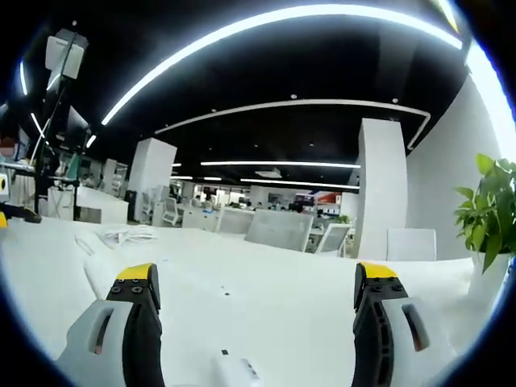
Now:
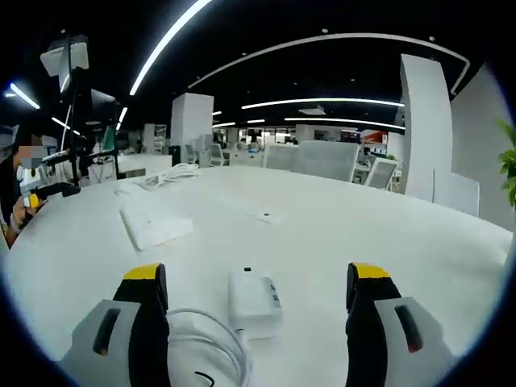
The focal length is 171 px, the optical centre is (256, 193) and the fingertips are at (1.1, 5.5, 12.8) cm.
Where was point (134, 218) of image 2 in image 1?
[98, 278]
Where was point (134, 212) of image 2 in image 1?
[97, 271]
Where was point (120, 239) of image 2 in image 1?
[86, 298]
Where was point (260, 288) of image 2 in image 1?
[240, 371]
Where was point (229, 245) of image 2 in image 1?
[198, 325]
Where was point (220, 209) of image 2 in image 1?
[180, 285]
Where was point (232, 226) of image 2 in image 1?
[196, 306]
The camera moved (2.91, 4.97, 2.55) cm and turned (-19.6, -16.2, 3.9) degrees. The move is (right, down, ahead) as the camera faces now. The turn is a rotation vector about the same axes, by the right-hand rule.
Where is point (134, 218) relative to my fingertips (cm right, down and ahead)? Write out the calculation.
Same point in image 1: (98, 278)
Lens distortion: too large to triangulate
Depth ≈ 23.1 cm
Right of the camera ≈ -20.6 cm
Down from the camera ≈ 4.1 cm
Offset = (right, down, depth) − fingertips = (-20.6, 4.1, 23.1) − (1.1, 5.5, 12.8) = (-21.7, -1.4, 10.3) cm
Is that point where the fingertips would close? no
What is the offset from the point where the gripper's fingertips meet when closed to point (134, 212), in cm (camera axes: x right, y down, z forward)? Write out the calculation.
Same point in image 1: (97, 271)
Lens distortion: too large to triangulate
Depth ≈ 25.0 cm
Right of the camera ≈ -22.2 cm
Down from the camera ≈ 3.4 cm
Offset = (right, down, depth) − fingertips = (-22.2, 3.4, 25.0) − (1.1, 5.5, 12.8) = (-23.3, -2.1, 12.2) cm
Is that point where the fingertips would close? no
